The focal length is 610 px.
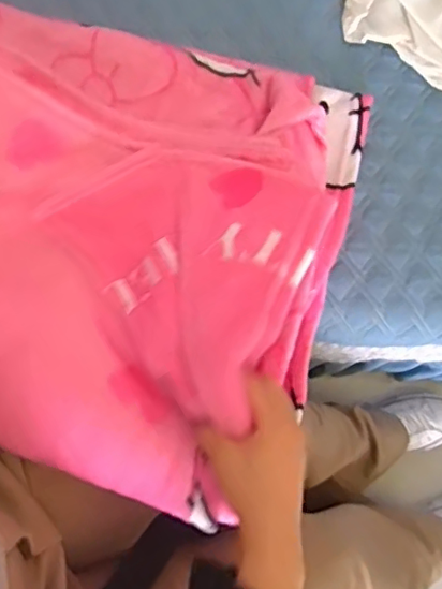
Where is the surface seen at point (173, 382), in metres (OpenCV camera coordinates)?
(-0.041, 0.069, 0.502)

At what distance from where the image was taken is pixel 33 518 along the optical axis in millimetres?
498

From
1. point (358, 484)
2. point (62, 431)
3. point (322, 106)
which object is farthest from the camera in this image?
point (358, 484)

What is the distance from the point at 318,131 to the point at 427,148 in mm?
161

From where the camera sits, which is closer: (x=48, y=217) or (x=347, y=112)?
(x=48, y=217)

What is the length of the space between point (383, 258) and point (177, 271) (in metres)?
0.325

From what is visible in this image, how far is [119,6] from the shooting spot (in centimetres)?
81.1

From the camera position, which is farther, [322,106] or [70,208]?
[322,106]

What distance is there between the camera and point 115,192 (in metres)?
0.594

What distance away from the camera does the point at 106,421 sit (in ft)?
1.677

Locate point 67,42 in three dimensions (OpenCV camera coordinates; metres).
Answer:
(-0.194, -0.319, 0.715)

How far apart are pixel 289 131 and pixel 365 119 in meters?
0.121

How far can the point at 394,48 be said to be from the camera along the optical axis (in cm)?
81.1

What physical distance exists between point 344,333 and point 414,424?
38.7cm

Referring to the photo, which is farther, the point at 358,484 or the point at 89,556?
the point at 358,484

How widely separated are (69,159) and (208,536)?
0.366 meters

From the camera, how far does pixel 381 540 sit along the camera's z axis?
0.956 metres

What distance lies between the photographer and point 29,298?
537 millimetres

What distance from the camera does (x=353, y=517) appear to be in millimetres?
976

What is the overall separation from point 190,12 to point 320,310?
45.4 centimetres

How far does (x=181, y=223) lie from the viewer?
57.5cm

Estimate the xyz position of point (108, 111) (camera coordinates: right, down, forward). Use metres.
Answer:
(-0.132, -0.217, 0.682)

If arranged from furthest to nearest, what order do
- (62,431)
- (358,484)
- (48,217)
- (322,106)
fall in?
(358,484) → (322,106) → (48,217) → (62,431)
